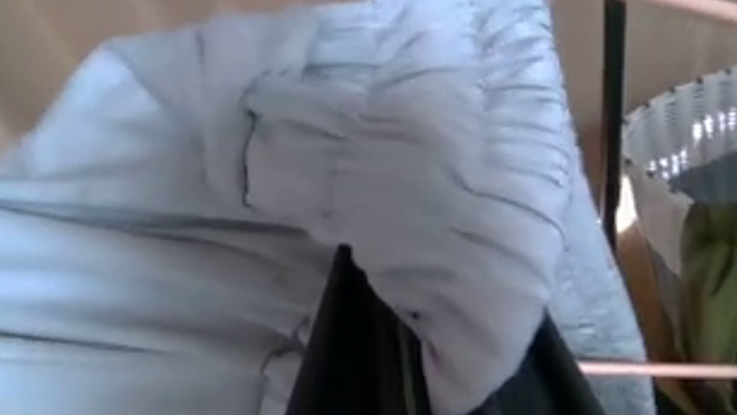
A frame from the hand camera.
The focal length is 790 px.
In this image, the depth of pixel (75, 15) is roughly 28.5 inches.
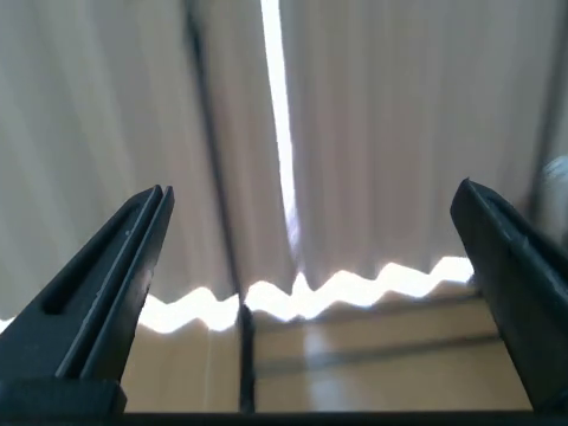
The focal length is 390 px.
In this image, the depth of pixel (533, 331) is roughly 5.6 inches.
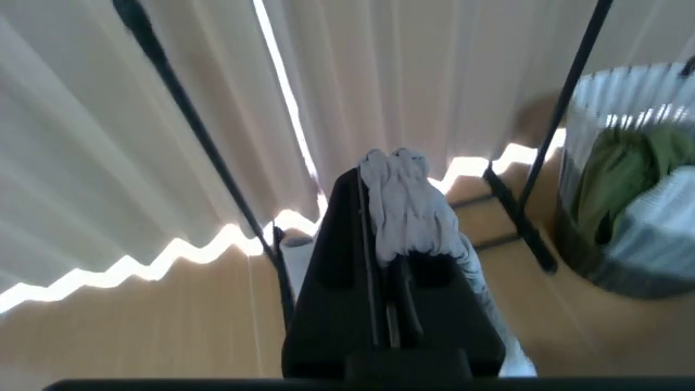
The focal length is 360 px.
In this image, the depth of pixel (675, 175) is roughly 24.7 inches.
